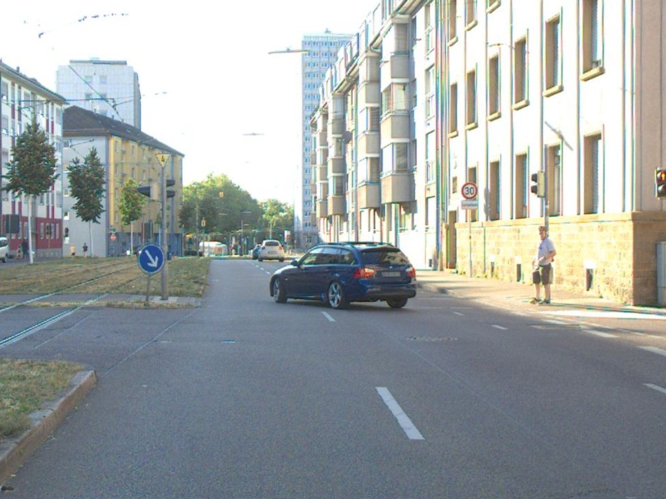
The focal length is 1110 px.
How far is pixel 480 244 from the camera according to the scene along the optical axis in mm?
40073

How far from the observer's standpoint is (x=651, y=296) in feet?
84.4

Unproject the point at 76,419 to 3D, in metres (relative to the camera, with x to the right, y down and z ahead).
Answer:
(-2.12, 1.34, 9.09)

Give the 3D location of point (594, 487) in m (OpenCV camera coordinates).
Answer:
(1.65, 1.44, 7.22)

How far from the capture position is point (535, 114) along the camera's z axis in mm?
33288

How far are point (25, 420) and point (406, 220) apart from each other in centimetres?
4881

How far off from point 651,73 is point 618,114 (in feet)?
4.34

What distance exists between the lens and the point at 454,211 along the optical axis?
4544cm

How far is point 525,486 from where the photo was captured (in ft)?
23.3

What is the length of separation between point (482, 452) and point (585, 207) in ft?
71.5

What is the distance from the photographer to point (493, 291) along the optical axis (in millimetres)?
31279

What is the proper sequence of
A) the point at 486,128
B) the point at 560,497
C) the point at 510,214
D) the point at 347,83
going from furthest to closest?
the point at 347,83 → the point at 486,128 → the point at 510,214 → the point at 560,497

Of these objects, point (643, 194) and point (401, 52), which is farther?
point (401, 52)

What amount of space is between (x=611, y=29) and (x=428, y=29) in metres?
22.8

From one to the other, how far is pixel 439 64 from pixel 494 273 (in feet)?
39.7

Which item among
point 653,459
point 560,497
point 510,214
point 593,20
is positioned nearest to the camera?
point 560,497

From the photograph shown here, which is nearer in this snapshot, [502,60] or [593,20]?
[593,20]

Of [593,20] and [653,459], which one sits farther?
[593,20]

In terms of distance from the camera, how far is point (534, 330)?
62.2 ft

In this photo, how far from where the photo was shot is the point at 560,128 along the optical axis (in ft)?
103

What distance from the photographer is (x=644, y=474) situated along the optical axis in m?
7.60

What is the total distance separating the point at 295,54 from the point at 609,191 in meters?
18.1

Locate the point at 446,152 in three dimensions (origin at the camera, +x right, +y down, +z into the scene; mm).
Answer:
(4619, -3767, 45869)
